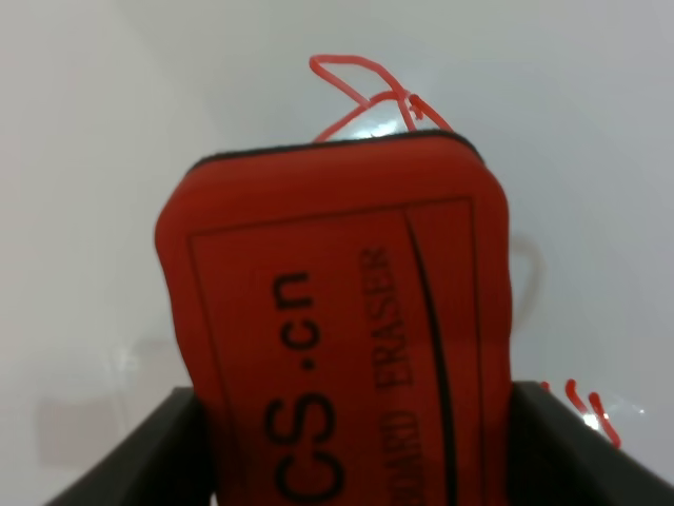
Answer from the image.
Find the real distance, not the image one, between the spot at column 404, row 55 and the eraser @ column 349, row 336. Use millimetres.

152

Between the spot at column 119, row 489 and the spot at column 142, row 21, how far is it? Use millimetres.

188

From the camera, how far is the eraser @ column 349, row 336? Use millimetres.

106

Is it more than 100 millimetres from the camera to the spot at column 293, row 26? Yes or no?

Yes.

